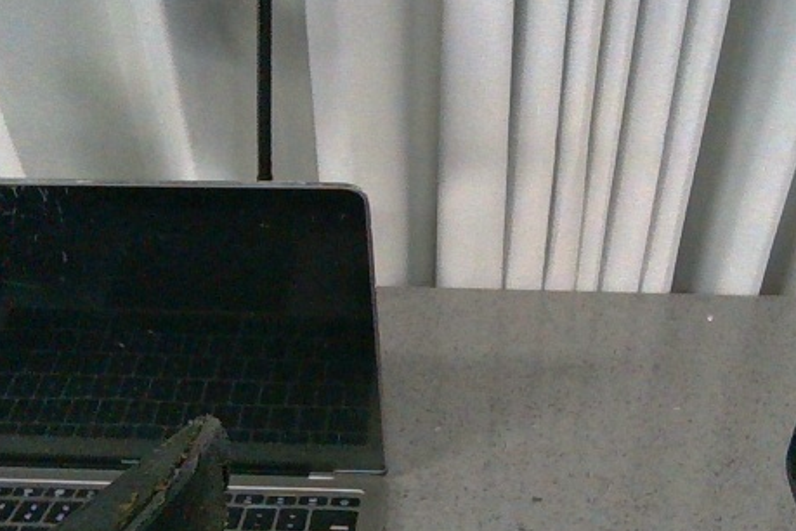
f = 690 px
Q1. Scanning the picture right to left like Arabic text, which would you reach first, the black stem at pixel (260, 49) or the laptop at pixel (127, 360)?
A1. The black stem.

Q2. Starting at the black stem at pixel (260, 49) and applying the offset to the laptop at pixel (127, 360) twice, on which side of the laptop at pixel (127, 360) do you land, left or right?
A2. Left.

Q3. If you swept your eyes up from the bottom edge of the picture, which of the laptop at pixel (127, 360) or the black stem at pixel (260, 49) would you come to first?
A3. The laptop.

